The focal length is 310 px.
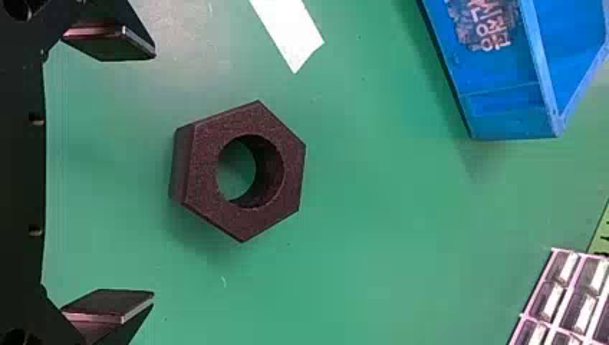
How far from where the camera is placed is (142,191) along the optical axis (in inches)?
8.66

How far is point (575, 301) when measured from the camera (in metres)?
0.52

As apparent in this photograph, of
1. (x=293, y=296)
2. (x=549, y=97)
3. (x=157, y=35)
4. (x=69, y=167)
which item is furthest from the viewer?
(x=549, y=97)

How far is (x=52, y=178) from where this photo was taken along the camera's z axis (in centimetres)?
19.1

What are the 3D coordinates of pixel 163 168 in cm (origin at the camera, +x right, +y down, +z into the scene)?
(-10.5, -0.5, 22.6)

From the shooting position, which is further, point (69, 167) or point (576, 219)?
point (576, 219)

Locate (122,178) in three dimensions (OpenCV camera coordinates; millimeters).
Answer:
(-126, 3, 213)

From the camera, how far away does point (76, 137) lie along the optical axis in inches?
7.75

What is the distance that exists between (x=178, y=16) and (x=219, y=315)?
23.6 cm

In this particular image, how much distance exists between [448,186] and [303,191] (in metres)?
0.23

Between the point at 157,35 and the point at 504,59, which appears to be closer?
the point at 157,35

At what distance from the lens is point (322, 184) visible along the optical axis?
1.005 ft

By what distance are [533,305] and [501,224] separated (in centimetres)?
17.8

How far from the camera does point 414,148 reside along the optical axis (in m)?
0.38

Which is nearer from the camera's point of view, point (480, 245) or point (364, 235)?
point (364, 235)

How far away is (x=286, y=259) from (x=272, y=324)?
2.36 inches

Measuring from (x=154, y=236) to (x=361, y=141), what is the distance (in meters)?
0.22

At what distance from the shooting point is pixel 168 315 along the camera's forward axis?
233 mm

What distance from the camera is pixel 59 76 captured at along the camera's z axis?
19.1 cm

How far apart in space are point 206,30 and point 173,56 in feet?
0.11

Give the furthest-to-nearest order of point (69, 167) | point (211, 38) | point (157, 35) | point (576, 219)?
point (576, 219), point (211, 38), point (157, 35), point (69, 167)

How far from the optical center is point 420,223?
39.2 centimetres

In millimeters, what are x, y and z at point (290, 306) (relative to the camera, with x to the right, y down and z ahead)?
(-14, 125, 293)
